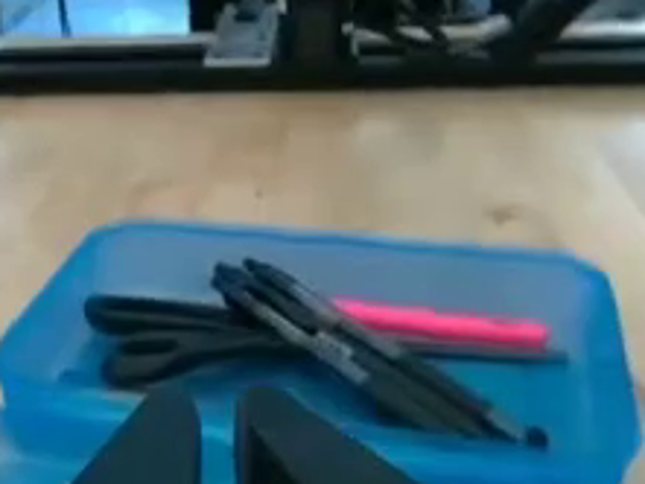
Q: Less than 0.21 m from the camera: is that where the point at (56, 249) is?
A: No
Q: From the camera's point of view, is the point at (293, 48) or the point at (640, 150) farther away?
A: The point at (293, 48).
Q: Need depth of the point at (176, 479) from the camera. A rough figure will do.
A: Roughly 0.08 m.
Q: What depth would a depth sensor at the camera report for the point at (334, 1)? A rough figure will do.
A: Estimated at 0.72 m.
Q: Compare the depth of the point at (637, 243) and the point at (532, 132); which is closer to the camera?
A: Going with the point at (637, 243).
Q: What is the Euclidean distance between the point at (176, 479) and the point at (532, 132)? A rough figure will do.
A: Just about 0.60 m.
